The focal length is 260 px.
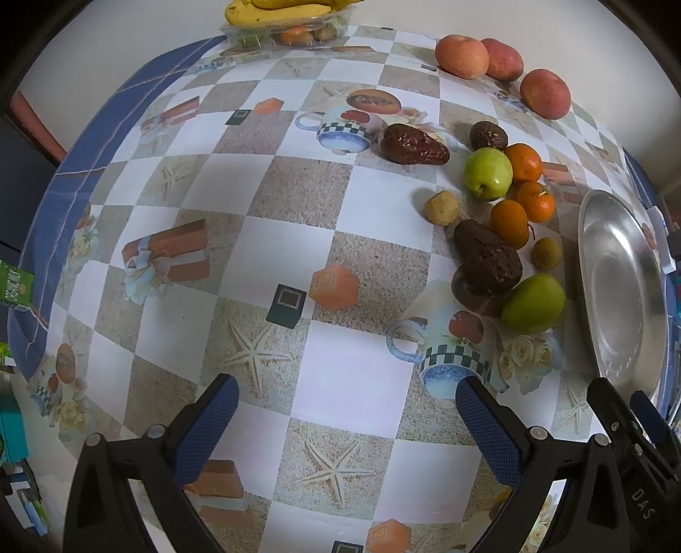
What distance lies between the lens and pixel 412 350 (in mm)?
156

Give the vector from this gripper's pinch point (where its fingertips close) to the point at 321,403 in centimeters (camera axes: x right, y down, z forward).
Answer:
(-1.4, 2.9, 1.9)

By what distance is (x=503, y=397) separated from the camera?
150 millimetres

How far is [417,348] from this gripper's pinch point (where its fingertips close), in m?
0.052

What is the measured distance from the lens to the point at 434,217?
0.164m

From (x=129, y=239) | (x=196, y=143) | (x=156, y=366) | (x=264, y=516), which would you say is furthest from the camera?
(x=196, y=143)

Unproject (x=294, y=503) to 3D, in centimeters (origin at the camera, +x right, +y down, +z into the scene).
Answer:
(-3.3, 13.6, 13.3)

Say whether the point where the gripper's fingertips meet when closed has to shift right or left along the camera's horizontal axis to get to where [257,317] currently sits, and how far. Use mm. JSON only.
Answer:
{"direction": "left", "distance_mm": 55}

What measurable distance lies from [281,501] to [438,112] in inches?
14.11

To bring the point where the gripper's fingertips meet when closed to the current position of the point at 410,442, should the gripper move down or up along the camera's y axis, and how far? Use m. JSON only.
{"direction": "down", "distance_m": 0.056}

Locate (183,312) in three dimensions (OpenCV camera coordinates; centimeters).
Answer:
(-11.4, 1.0, 16.0)

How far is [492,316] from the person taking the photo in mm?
162

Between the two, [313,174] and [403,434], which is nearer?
[403,434]

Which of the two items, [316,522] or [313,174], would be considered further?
[313,174]

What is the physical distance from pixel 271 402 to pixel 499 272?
0.163 meters

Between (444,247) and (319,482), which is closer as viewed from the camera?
(319,482)

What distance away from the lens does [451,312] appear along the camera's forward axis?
16.2 cm

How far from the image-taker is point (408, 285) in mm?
166

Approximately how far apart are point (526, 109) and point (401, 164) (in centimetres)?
25.0

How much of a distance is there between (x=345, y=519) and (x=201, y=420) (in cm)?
13.2

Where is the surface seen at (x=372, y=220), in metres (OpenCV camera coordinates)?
(0.019, -0.055, 0.176)

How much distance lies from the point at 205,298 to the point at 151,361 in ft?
0.225

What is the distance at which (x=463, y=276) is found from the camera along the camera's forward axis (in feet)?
0.551

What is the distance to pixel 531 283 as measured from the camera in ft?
0.451

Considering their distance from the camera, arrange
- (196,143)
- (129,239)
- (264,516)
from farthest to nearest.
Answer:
(196,143)
(129,239)
(264,516)

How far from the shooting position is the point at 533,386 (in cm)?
15.1

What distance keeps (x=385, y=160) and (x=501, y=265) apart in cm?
12.2
